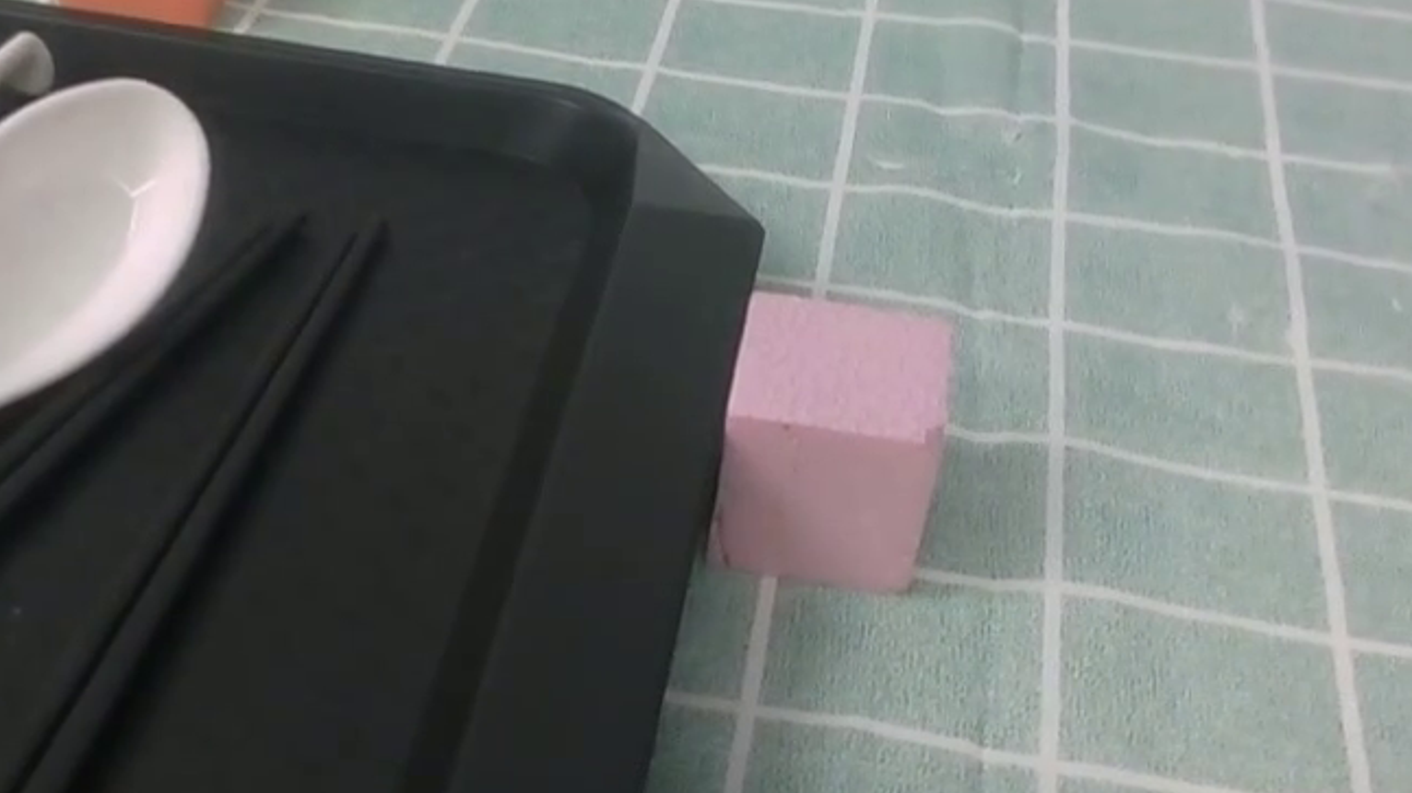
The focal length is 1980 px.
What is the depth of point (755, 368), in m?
0.335
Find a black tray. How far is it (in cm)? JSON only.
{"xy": [506, 619], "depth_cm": 29.4}
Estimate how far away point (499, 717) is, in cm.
27.9
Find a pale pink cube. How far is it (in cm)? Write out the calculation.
Location: (833, 433)
Opposite edges: (811, 585), (855, 306)
Size in pixels = √((855 − 811)² + (585 − 306)²) = 282 px
True size ≈ 4.9 cm
Depth = focal length × true size / size in pixels = 1980 × 4.9 / 282 = 34.4 cm
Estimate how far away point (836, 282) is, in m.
0.416
